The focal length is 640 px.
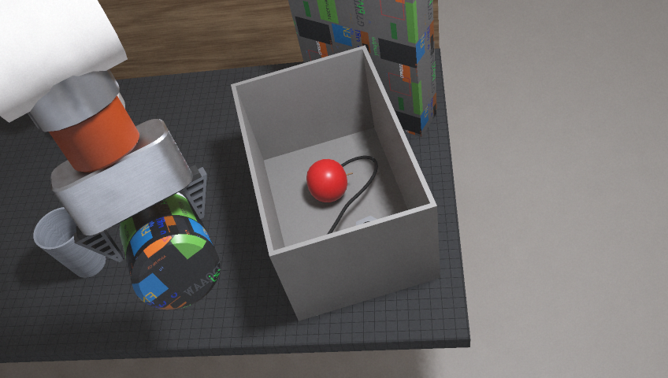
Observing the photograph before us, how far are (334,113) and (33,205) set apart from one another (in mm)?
523

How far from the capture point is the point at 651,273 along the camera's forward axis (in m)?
1.536

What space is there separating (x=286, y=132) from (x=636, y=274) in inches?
39.60

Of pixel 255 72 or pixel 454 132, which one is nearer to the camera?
pixel 255 72

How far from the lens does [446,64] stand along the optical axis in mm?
2066

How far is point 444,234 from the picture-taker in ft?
2.985

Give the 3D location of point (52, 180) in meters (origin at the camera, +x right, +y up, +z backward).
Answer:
(-0.259, 0.008, -0.590)

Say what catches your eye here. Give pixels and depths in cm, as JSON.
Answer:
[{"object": "cup", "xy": [68, 252], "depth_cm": 89.1}, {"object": "jar", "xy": [169, 254], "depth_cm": 60.5}]

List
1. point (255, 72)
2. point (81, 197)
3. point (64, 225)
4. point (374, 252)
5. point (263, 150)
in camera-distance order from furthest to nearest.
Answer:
1. point (255, 72)
2. point (263, 150)
3. point (64, 225)
4. point (374, 252)
5. point (81, 197)

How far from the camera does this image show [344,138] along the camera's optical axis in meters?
1.042

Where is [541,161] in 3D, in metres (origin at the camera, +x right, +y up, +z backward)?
(0.576, 0.078, -1.783)

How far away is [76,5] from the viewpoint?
0.498 m

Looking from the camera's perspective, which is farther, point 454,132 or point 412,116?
point 454,132

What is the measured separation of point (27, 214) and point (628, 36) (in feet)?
5.904

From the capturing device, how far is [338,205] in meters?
0.964

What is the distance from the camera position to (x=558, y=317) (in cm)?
150.6

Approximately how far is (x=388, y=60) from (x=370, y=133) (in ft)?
0.499

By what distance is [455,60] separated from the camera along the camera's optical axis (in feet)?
6.800
